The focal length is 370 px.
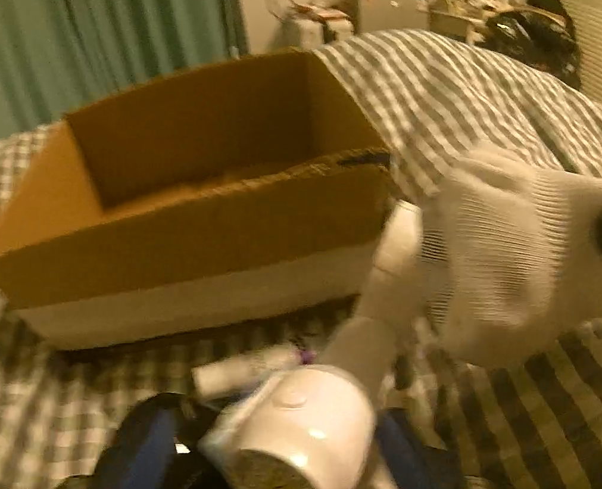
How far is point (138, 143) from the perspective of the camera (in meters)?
0.305

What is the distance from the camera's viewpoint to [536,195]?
9.8cm

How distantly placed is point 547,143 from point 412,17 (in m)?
1.811

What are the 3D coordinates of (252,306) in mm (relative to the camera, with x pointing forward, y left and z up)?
(198, 27, -34)

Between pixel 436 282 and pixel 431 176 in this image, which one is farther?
pixel 431 176

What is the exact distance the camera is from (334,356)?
0.150 metres

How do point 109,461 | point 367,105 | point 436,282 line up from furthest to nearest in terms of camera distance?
point 367,105 > point 436,282 > point 109,461

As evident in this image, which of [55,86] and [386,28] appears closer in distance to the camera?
[55,86]

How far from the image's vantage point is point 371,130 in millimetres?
177

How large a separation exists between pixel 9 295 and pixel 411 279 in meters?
0.214

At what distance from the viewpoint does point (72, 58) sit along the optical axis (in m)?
1.529

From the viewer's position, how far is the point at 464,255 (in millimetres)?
102

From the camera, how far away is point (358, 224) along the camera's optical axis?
0.580 feet

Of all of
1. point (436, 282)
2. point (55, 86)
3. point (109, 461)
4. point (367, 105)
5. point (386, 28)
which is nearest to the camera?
point (109, 461)

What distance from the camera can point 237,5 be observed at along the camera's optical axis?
1818mm

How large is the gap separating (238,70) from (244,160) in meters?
0.091

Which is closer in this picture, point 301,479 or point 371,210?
point 301,479

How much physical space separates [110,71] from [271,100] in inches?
83.64

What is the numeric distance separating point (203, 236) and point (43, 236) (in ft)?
0.463

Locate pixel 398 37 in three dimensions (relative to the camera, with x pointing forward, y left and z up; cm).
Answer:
(41.2, -12.7, 27.6)

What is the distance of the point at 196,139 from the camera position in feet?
1.046

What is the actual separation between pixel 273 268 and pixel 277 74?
0.197 meters

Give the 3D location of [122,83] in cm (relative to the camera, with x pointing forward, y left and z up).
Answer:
(192.7, 105.6, 105.1)
